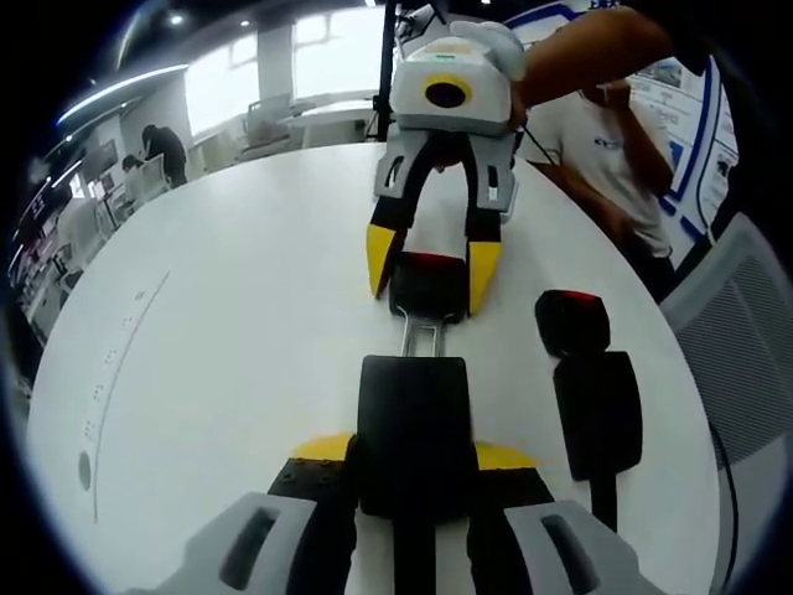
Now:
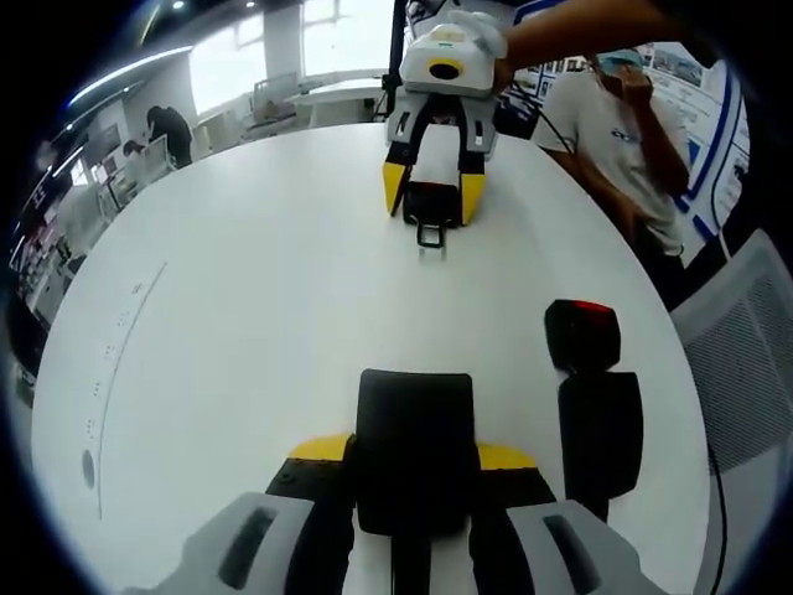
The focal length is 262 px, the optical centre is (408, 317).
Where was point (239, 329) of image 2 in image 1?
[242, 330]
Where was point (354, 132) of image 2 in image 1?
[347, 152]
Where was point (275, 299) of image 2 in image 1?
[277, 302]
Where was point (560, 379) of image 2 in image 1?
[554, 364]
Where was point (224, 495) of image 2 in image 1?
[224, 490]
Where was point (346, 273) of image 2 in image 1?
[344, 277]
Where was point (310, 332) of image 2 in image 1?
[311, 330]
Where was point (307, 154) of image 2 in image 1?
[303, 172]
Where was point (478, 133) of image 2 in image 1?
moved
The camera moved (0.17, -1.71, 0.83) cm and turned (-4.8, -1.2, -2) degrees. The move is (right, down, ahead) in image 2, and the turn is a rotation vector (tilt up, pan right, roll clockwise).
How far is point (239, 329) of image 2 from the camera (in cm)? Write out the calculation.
Match in image 1: (242, 330)
Lens distortion: too large to triangulate
Estimated depth: about 15.9 cm
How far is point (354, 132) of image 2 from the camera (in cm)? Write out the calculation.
Match in image 1: (347, 152)
Lens distortion: too large to triangulate
Estimated depth: about 41.9 cm
